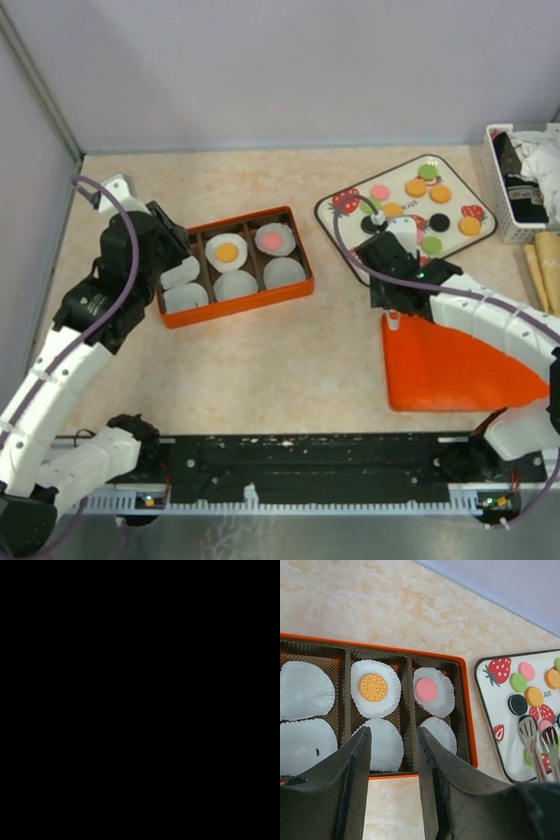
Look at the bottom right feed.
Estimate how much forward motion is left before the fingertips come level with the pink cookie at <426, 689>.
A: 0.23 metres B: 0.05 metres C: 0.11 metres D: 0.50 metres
A: 0.23 metres
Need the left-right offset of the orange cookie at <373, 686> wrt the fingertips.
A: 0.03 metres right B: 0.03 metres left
B: 0.03 metres left
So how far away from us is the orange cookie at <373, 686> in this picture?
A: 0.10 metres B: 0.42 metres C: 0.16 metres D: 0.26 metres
B: 0.42 metres
